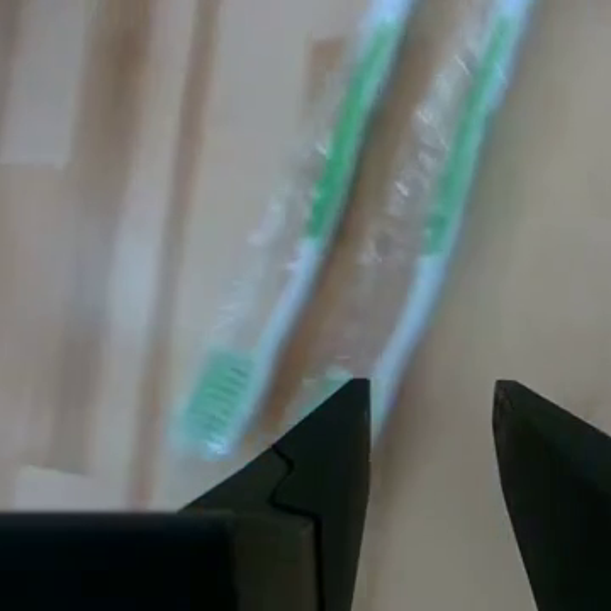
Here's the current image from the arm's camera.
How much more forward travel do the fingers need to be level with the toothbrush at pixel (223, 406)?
The toothbrush at pixel (223, 406) is 3.4 cm ahead.
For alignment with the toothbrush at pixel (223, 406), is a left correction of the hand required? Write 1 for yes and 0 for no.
1
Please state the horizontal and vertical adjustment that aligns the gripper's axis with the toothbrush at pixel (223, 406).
Move 5.3 cm to the left and 2.2 cm down.
